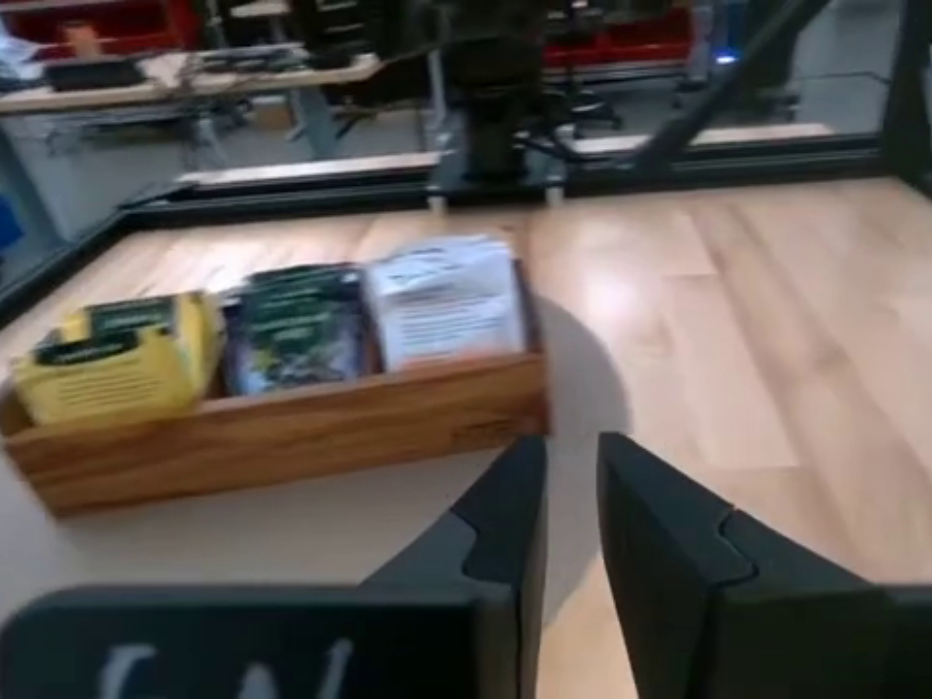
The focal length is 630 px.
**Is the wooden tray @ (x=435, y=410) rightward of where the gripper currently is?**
No

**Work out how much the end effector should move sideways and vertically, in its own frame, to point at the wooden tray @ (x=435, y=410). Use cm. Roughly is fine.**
Left 5 cm, down 7 cm

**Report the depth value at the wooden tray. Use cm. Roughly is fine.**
Approximately 29 cm

